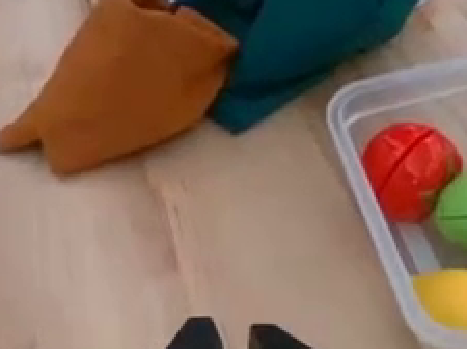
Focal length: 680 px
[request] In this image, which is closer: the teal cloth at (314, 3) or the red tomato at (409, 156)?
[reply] red tomato
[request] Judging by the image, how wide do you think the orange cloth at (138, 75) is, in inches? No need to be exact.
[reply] 4
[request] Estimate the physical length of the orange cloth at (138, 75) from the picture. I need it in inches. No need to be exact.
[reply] 6
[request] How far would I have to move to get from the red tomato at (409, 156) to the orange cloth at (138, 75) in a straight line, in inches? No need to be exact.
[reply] 7
